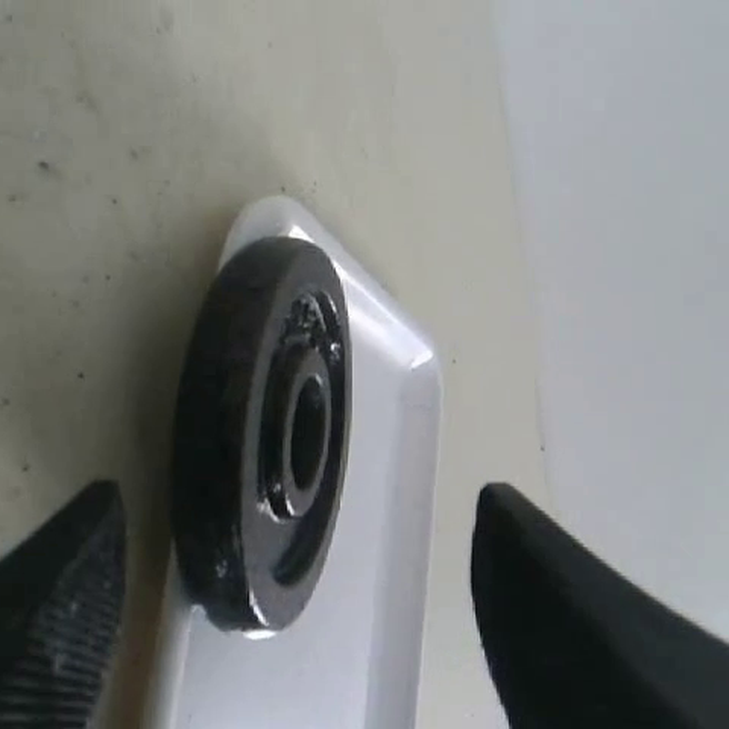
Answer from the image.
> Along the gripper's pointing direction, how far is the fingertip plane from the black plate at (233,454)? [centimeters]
2.0 cm.
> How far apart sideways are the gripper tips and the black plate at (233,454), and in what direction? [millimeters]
That's 14 mm left.
